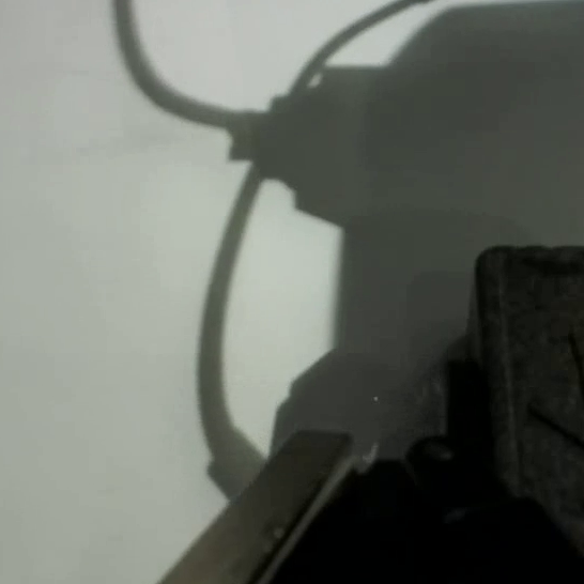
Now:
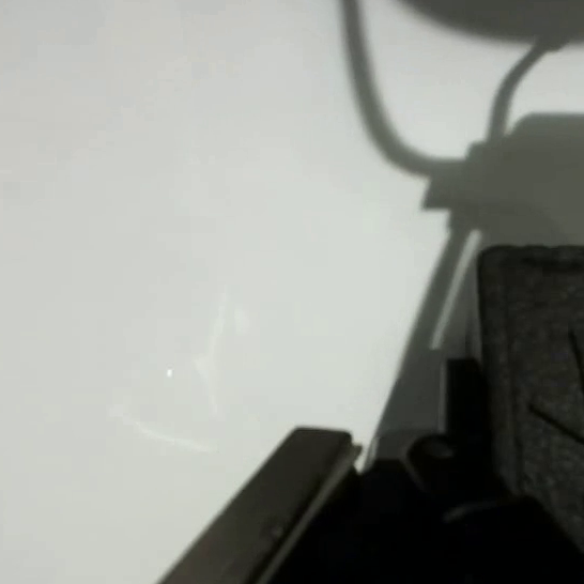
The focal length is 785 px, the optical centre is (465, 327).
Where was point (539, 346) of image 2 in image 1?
moved
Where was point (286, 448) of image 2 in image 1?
on the gripper
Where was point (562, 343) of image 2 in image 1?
moved
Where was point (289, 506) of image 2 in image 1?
on the gripper
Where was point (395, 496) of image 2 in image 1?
on the gripper
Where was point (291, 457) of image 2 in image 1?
on the gripper
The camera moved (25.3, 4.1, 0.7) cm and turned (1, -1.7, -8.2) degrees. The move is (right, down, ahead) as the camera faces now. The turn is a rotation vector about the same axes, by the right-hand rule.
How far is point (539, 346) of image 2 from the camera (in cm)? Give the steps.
Match in image 1: it moved, so can't triangulate
Depth by eye ≈ 15.4 cm
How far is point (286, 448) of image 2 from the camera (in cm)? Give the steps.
Match in image 1: it moves with the camera, so can't triangulate
Depth by eye ≈ 11.9 cm
